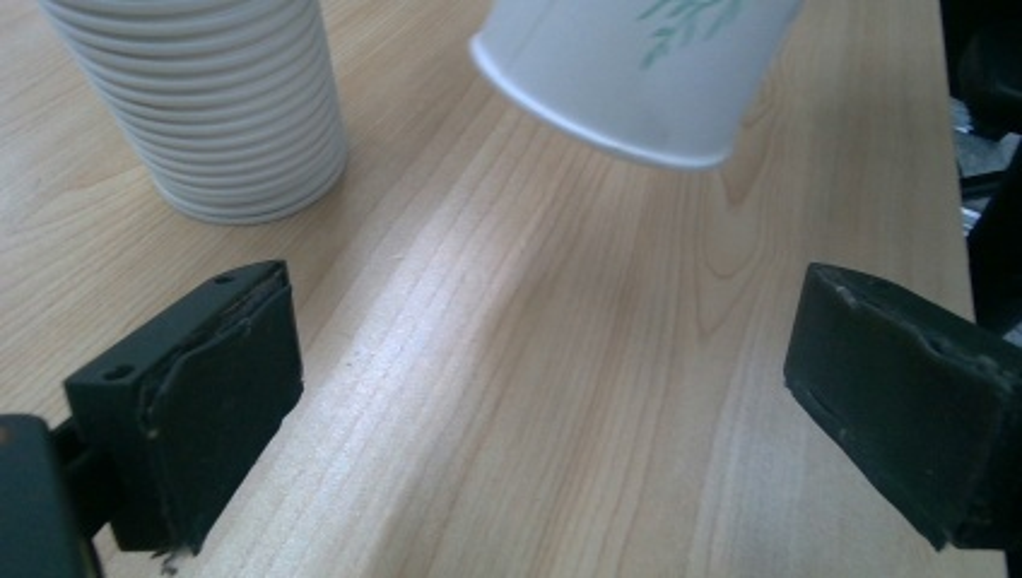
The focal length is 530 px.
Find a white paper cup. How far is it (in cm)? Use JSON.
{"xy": [637, 73], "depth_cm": 10.8}
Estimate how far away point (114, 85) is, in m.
0.144
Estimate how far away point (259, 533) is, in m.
0.138
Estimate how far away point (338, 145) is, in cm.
20.1
